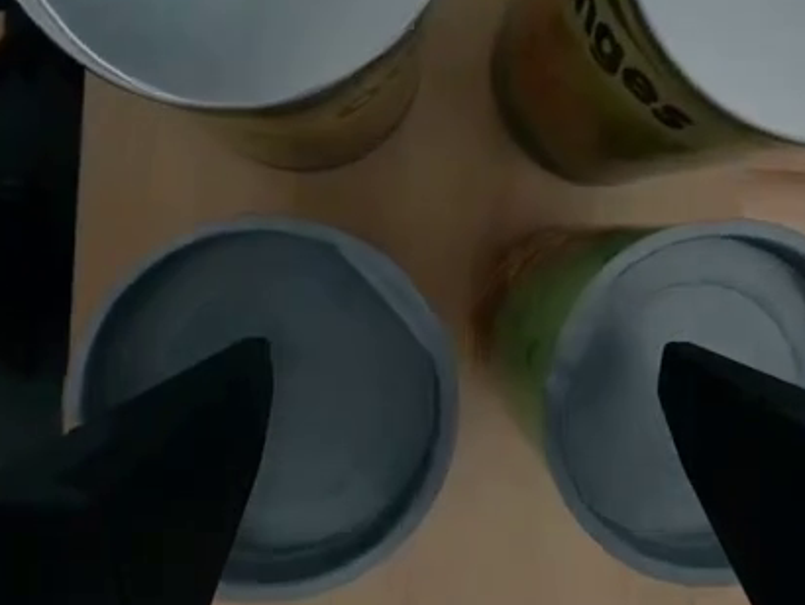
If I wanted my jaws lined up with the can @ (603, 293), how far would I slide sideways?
0.022 meters right
